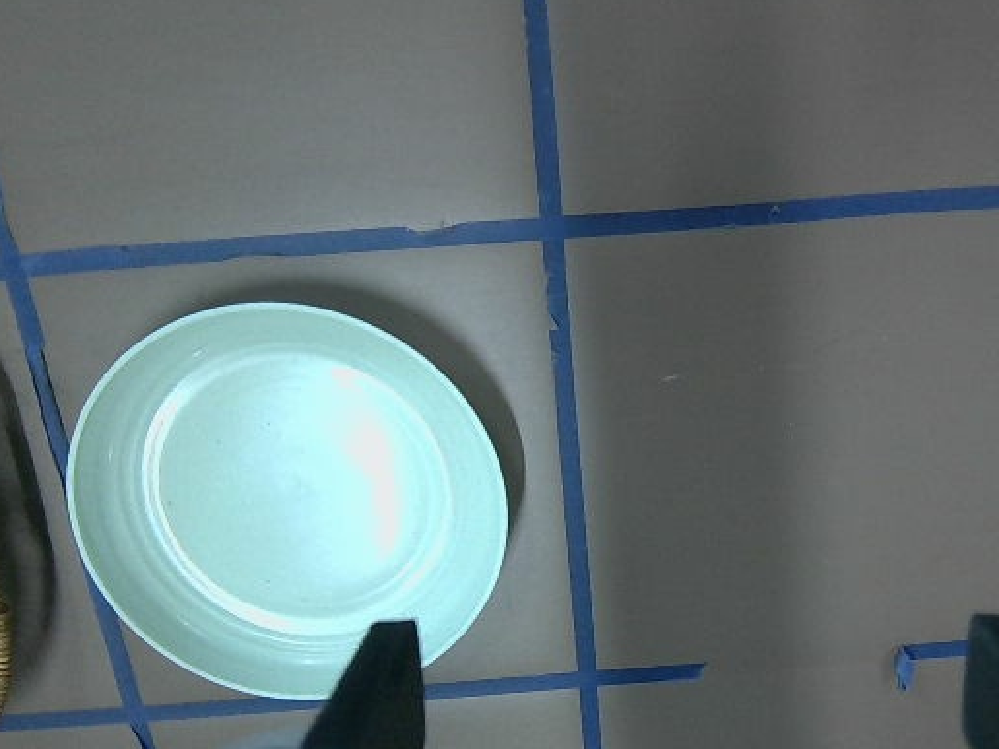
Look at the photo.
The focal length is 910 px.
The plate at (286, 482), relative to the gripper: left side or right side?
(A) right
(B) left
B
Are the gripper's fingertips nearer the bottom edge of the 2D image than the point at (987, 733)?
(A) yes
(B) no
B
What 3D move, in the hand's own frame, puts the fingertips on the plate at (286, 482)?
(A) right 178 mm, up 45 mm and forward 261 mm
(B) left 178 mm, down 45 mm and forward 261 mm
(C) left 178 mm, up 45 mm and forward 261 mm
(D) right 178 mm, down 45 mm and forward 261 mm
B
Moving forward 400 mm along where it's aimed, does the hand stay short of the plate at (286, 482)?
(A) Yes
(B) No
B
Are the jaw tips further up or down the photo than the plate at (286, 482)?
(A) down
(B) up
A
